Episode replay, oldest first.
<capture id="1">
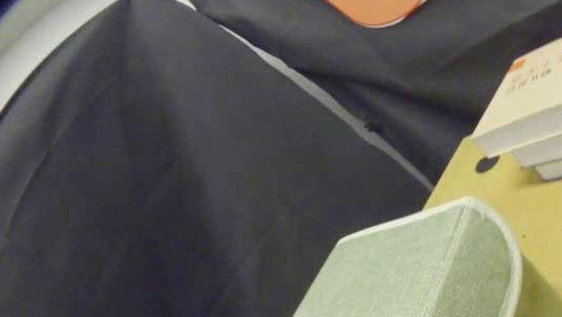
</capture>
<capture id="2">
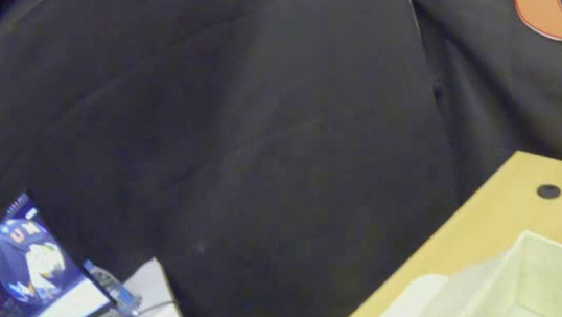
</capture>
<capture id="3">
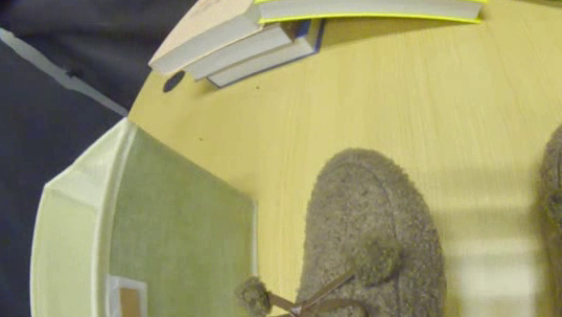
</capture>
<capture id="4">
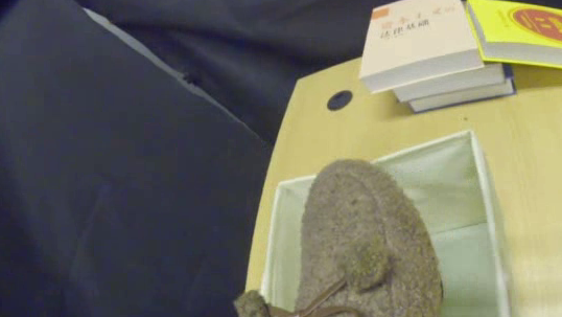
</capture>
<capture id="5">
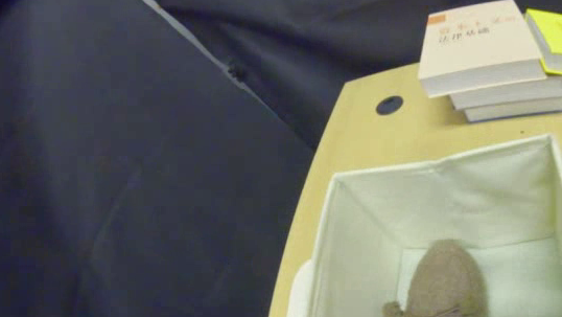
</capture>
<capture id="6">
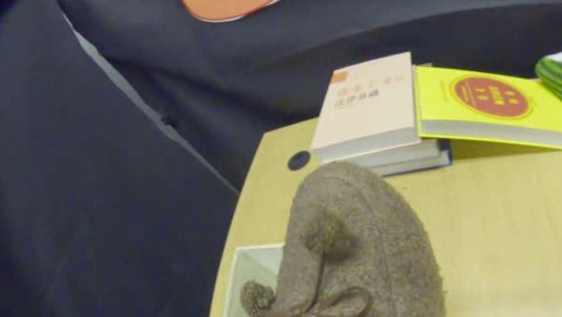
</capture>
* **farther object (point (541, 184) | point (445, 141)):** point (445, 141)
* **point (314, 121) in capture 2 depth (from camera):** 880 millimeters
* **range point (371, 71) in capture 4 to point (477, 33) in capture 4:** 167 millimeters
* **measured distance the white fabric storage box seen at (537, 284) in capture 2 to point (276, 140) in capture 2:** 689 millimeters
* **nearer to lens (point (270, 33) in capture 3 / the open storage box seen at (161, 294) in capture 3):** the open storage box seen at (161, 294) in capture 3
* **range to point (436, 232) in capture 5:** 318 millimeters
